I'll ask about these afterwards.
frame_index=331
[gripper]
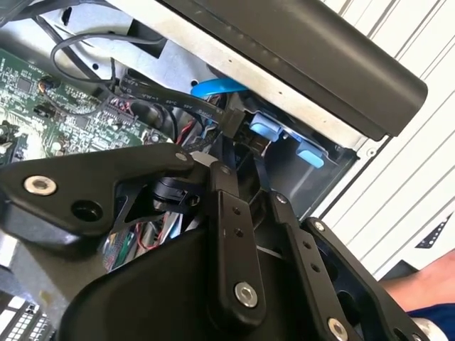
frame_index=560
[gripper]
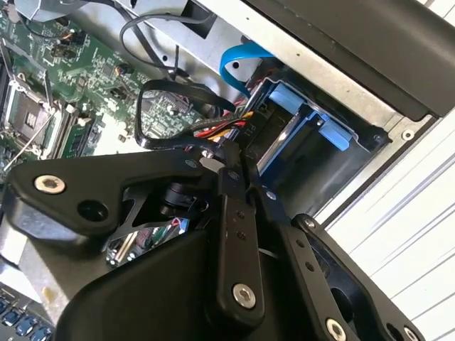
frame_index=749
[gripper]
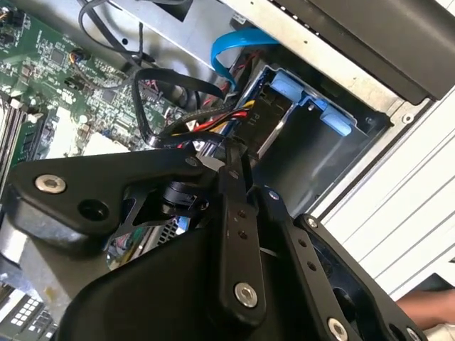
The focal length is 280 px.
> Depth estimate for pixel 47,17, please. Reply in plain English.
10.8 inches.
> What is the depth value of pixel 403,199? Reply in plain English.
It's 13.1 inches away.
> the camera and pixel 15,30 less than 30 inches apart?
yes
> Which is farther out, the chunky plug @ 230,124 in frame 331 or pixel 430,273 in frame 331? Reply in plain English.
Pixel 430,273 in frame 331, I'd say.
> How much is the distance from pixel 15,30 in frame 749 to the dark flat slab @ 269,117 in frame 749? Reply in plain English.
Just about 11.0 inches.
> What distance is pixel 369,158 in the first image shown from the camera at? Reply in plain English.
Around 6.0 inches.
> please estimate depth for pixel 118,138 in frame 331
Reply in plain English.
Close to 11.7 inches.
